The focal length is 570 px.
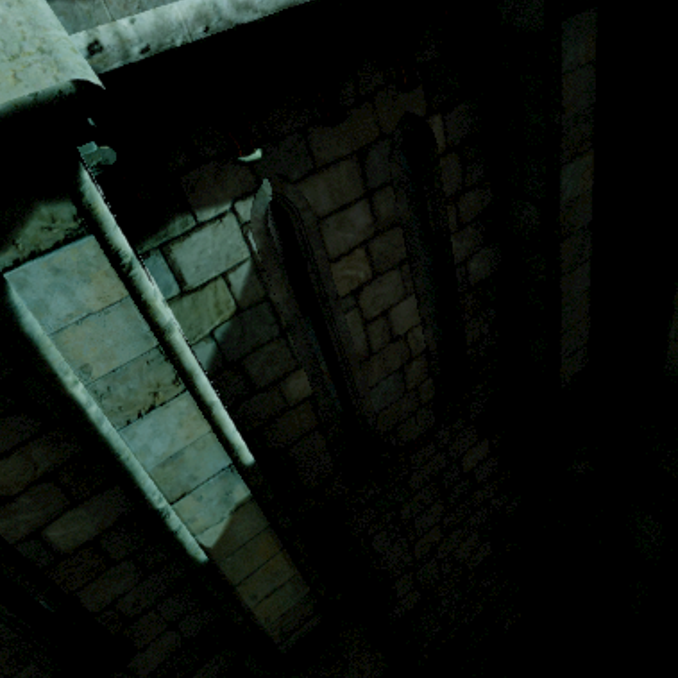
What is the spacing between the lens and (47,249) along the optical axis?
2269 mm

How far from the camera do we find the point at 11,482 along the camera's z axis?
3180mm

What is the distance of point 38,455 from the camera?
319 cm

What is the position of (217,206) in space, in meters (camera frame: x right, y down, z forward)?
(-0.63, -0.71, 3.03)

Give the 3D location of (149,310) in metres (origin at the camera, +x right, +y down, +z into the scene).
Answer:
(-0.81, -0.14, 2.57)

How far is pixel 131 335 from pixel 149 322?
94 mm

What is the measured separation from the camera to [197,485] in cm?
325

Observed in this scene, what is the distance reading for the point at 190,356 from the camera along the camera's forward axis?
281 cm

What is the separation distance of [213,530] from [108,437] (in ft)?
3.36

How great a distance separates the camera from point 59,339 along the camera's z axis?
8.08 feet

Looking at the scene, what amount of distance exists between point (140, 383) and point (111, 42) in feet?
4.78

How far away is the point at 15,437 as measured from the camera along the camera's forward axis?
307cm

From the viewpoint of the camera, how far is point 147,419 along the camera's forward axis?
113 inches

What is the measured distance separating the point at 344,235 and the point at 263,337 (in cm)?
81

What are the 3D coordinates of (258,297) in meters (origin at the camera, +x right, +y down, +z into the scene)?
(-0.47, -0.26, 3.45)

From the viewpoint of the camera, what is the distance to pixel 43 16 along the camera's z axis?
177 centimetres
